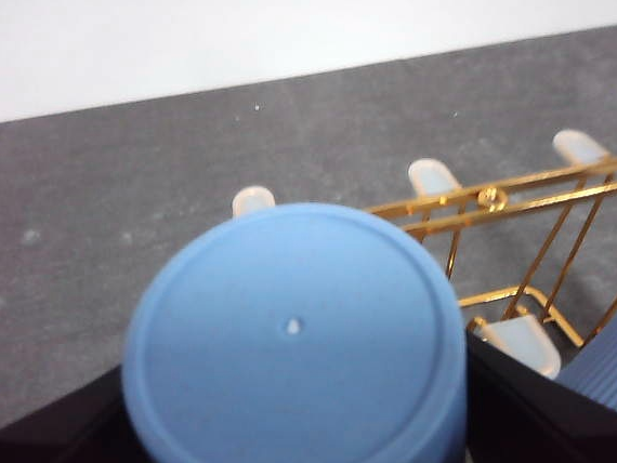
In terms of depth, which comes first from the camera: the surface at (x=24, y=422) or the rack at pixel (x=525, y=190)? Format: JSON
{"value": "surface at (x=24, y=422)"}

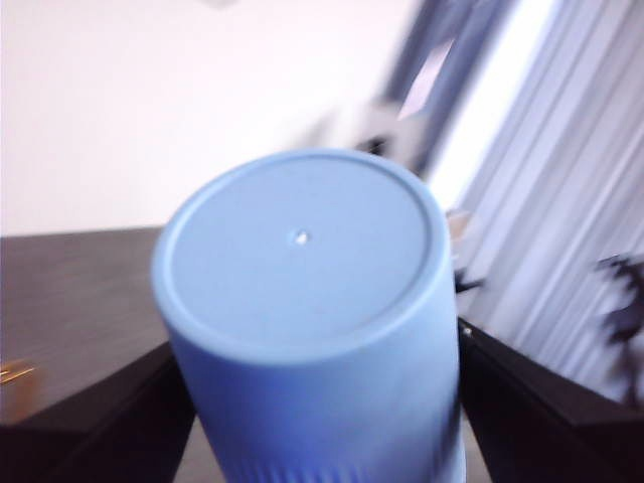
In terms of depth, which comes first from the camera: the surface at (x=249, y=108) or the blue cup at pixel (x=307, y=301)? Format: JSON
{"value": "blue cup at pixel (x=307, y=301)"}

